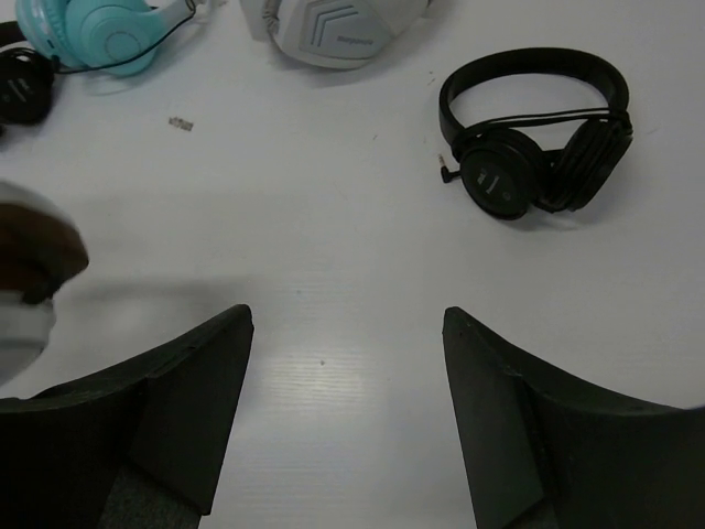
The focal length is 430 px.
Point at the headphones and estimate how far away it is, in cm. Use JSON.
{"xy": [508, 175], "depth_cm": 31.3}
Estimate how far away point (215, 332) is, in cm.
11.4
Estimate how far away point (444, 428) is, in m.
0.312
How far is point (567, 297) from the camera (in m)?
0.330
